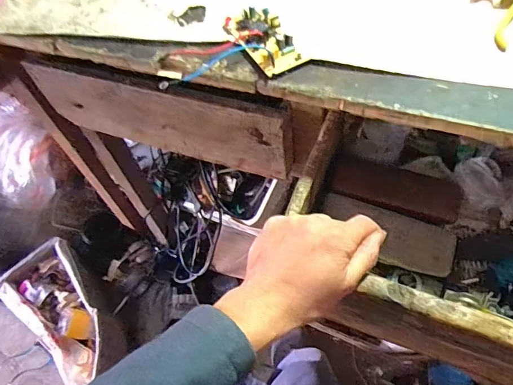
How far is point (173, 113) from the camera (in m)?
0.562
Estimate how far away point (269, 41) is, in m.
0.417
